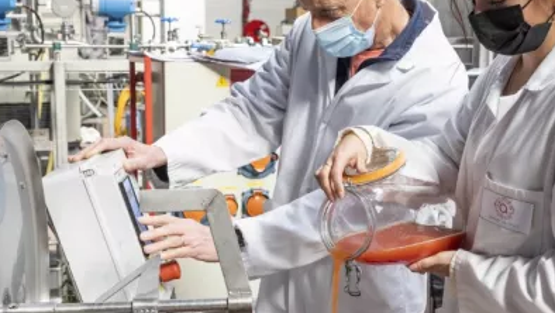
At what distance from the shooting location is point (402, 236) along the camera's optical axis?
129 centimetres

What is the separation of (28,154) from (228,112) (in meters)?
0.95

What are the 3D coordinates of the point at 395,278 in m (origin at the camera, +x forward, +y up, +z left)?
(1.72, -0.25, -0.24)

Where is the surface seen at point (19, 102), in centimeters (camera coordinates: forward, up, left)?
(474, 29, 140)

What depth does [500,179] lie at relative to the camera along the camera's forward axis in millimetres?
1203

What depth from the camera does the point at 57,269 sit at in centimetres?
290

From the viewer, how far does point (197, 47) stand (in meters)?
4.03

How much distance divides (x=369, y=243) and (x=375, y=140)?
0.18m

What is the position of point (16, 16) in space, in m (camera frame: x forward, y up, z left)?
(4.46, 0.72, 1.33)

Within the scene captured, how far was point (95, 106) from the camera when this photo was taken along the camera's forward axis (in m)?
5.84

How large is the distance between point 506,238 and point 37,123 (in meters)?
3.39

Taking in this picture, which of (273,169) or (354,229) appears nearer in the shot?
(354,229)

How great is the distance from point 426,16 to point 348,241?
660 millimetres

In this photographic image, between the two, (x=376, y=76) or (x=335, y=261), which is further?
(x=376, y=76)

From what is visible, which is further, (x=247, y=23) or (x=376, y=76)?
(x=247, y=23)

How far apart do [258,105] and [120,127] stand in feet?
9.19

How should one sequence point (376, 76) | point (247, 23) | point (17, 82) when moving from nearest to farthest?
point (376, 76)
point (17, 82)
point (247, 23)

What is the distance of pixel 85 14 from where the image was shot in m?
6.60

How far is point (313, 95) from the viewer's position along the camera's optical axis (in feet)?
6.00

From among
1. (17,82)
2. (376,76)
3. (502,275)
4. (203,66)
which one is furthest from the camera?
(17,82)

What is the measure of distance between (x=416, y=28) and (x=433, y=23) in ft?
0.19

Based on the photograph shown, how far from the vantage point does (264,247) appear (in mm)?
1517

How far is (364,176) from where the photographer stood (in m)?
1.28
